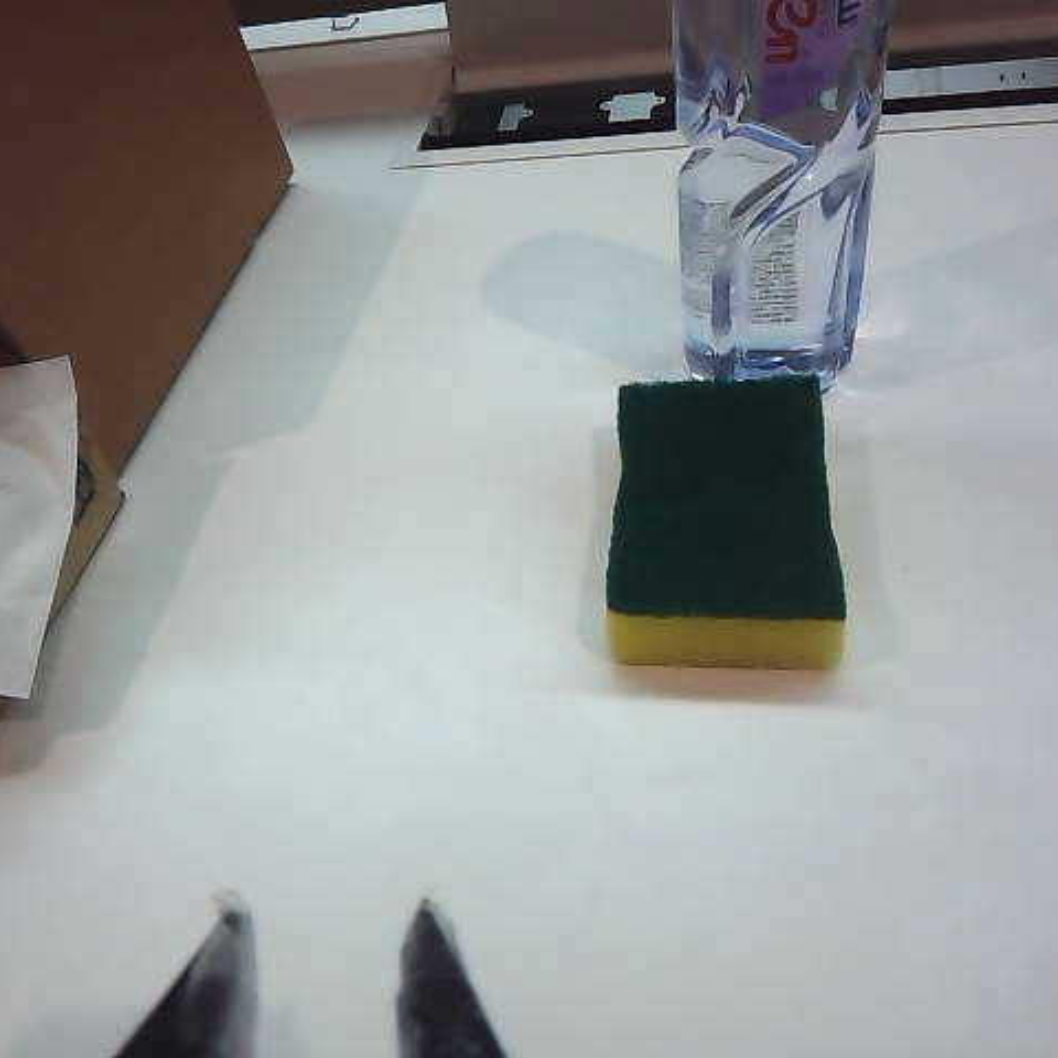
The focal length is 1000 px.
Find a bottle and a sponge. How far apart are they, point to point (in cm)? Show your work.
Bottle: at (776, 76), depth ≈ 28.4 cm
Sponge: at (721, 556), depth ≈ 31.3 cm
Offset across the image ≈ 13.7 cm
Depth offset = 31.3 − 28.4 = 2.9 cm
Distance = √(offset across the image² + depth offset²) = √(13.7² + 2.9²) = 14.0 cm
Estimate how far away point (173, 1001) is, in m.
0.28
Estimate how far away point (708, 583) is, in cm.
30.7
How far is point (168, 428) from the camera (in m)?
0.46
